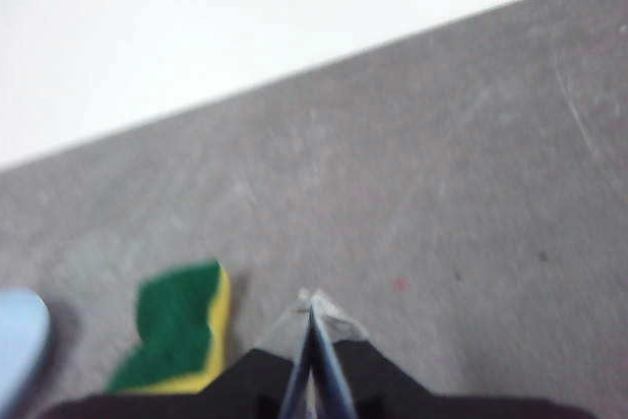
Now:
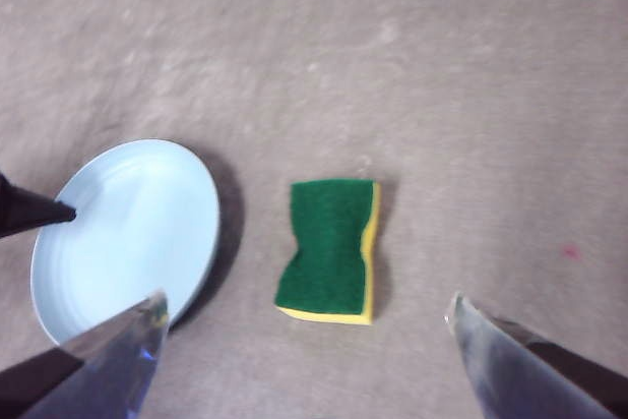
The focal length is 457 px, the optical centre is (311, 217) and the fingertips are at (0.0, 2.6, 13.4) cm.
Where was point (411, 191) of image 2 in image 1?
[260, 280]
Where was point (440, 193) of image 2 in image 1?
[286, 274]
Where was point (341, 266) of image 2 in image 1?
[183, 335]
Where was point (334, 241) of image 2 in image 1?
[178, 316]
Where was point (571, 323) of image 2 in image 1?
[414, 338]
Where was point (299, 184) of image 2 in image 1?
[145, 283]
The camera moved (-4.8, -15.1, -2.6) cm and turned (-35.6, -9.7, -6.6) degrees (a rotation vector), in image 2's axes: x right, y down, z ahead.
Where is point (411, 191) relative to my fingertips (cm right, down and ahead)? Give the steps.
In image 1: (260, 280)
Lens distortion: small
With the camera's turn undone = (260, 280) rotated by (35.6, 9.7, 6.6) degrees = (349, -26)
Disparity in y = -26 - 191 = -217 px
Pixels from centre = -26 - 217 = -243 px
Depth = (focal length * move down - pixels from centre * move ahead) / disparity = (457 * (-15.1) - (-243) * (-2.6)) / (-217) = (-6900.7 - 631.8) / (-217) = -7532.5 / (-217) = 34.7 cm
Right of the camera = (x - centre x) * depth / focal length = (411 - 311) * 34.7 / 457 = 7.6 cm
Down from the camera = (y - centre y) * depth / focal length = (191 - 217) * 34.7 / 457 = -2.0 cm
Offset = (right, down, depth) - fingertips = (7.6, -2.0, 34.7) - (0.0, 2.6, 13.4) = (7.6, -4.6, 21.3) cm
Between the fingers? no
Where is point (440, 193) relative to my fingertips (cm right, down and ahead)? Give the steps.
In image 1: (286, 274)
Lens distortion: small
With the camera's turn undone = (286, 274) rotated by (35.6, 9.7, 6.6) degrees = (379, -30)
Disparity in y = -30 - 193 = -223 px
Pixels from centre = -30 - 217 = -247 px
Depth = (focal length * move down - pixels from centre * move ahead) / disparity = (457 * (-15.1) - (-247) * (-2.6)) / (-223) = (-6900.7 - 642.2) / (-223) = -7542.9 / (-223) = 33.8 cm
Right of the camera = (x - centre x) * depth / focal length = (440 - 311) * 33.8 / 457 = 9.5 cm
Down from the camera = (y - centre y) * depth / focal length = (193 - 217) * 33.8 / 457 = -1.8 cm
Offset = (right, down, depth) - fingertips = (9.5, -1.8, 33.8) - (0.0, 2.6, 13.4) = (9.5, -4.4, 20.4) cm
Between the fingers? no
